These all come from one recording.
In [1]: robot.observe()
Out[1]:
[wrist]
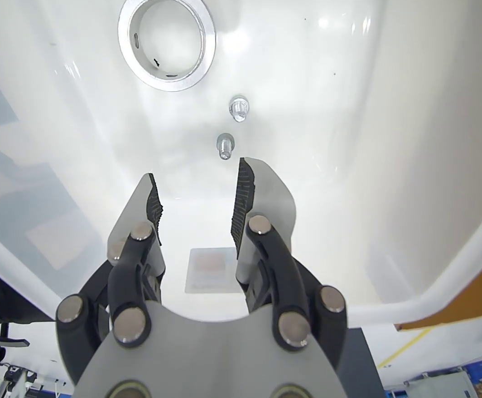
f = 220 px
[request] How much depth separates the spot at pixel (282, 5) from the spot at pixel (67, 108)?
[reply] 2.6 centimeters
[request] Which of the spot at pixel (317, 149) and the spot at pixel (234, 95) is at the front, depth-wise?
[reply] the spot at pixel (234, 95)
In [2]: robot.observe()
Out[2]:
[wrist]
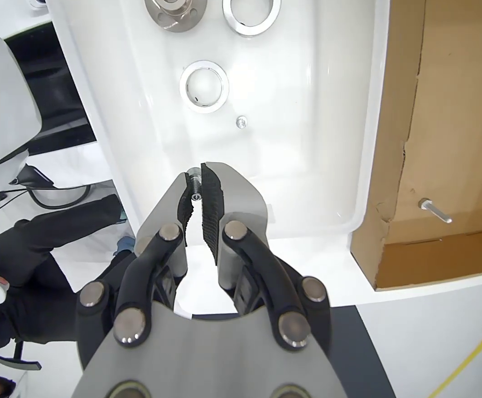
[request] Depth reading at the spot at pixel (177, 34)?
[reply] 18.6 centimeters
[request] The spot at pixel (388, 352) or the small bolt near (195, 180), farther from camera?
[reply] the spot at pixel (388, 352)
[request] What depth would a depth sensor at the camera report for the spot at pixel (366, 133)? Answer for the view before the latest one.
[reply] 15.4 centimeters
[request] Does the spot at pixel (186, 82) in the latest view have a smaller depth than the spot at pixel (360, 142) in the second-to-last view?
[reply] no
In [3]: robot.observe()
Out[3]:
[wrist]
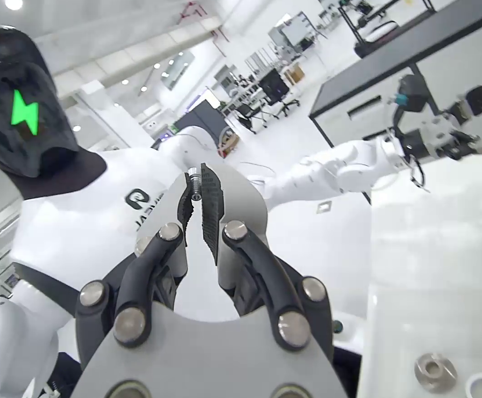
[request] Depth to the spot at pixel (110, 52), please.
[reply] 421.8 centimeters
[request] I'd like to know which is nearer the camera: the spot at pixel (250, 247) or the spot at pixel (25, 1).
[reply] the spot at pixel (250, 247)
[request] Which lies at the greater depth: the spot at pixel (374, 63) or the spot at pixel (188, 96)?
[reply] the spot at pixel (188, 96)
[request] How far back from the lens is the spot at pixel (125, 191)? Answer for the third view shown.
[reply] 30.5 centimeters
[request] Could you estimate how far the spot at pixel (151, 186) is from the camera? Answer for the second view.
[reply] 27.5 centimeters
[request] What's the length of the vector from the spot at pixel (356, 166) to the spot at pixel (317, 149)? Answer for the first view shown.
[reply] 3.7 centimeters
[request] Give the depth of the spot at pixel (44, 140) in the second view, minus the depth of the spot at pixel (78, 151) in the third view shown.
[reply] 19.1 centimeters
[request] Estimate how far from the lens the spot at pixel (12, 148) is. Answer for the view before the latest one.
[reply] 22.2 centimeters
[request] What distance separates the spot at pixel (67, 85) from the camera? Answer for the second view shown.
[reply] 51.4 centimeters
